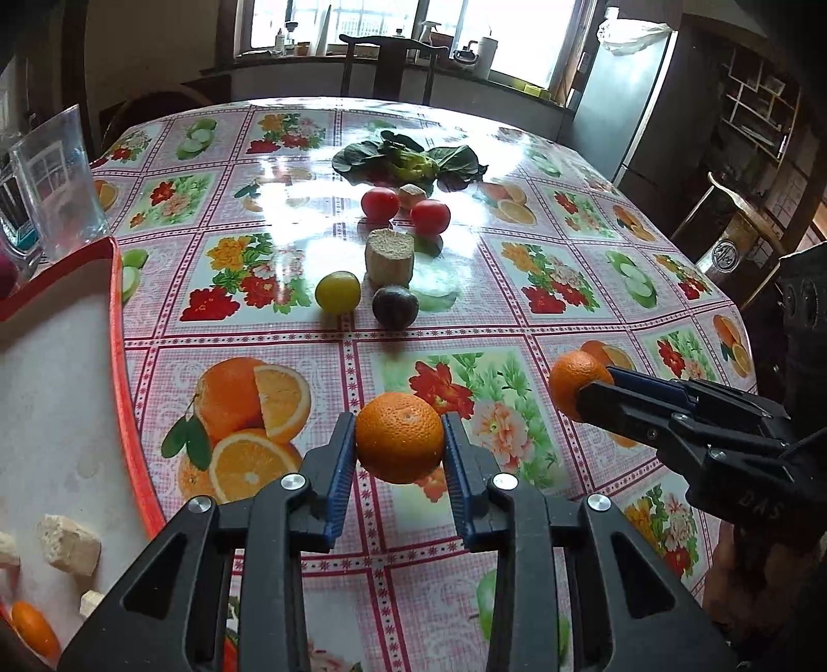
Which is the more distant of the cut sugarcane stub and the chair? The chair
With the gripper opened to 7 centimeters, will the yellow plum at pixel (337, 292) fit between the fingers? Yep
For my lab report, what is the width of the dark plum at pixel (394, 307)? 3 centimeters
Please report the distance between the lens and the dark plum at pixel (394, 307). 18 centimeters
